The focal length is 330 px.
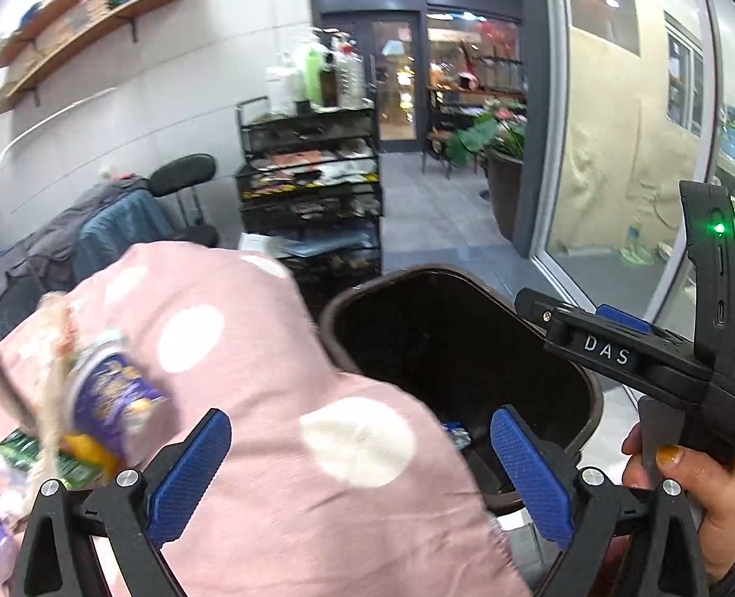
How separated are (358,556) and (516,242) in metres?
1.800

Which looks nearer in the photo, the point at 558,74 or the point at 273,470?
the point at 273,470

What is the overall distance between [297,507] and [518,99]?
4.708m

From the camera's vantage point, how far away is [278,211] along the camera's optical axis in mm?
698

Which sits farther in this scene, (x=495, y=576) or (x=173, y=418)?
(x=173, y=418)

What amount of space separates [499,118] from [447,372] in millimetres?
2117

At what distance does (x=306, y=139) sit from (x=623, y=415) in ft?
4.304

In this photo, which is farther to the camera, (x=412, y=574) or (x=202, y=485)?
(x=412, y=574)

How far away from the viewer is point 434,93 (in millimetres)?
3469

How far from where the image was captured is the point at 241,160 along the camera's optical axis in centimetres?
117.4

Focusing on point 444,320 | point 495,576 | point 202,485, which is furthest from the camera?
point 444,320

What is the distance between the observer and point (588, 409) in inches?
9.63

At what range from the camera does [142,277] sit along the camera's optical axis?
0.325m

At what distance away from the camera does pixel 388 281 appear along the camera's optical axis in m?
0.411

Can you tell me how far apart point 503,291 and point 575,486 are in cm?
147.5

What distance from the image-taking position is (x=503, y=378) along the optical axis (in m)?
0.392

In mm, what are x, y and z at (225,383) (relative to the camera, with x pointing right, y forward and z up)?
(-101, 210, -60)

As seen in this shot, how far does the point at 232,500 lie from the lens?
0.457 ft

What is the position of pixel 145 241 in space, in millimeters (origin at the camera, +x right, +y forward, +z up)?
(-809, 981, 222)

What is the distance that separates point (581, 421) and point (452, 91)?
4.174 m

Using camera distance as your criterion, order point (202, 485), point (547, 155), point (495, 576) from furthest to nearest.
point (547, 155), point (495, 576), point (202, 485)

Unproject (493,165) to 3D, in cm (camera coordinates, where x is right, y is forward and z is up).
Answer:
(78.9, 181.3, 83.9)

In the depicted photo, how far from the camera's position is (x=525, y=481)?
7.6 centimetres
